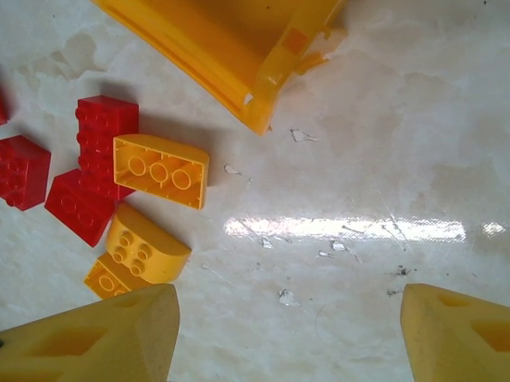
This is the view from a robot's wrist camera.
Does going left move the gripper toward the orange bin at pixel (212, 2)?
[A] No [B] Yes
=> [B]
which direction does the orange bin at pixel (212, 2) need to be dragged to reach the red lego brick at pixel (21, 164), right or left?
[A] left [B] right
=> [A]
When the orange bin at pixel (212, 2) is moved to the red lego brick at pixel (21, 164), is the motion up or down in the image?
[A] up [B] down
=> [B]
Does forward motion of 0.3 m put the gripper's fingertips on the near side of the point level with the red lego brick at pixel (21, 164)?
[A] No [B] Yes
=> [A]
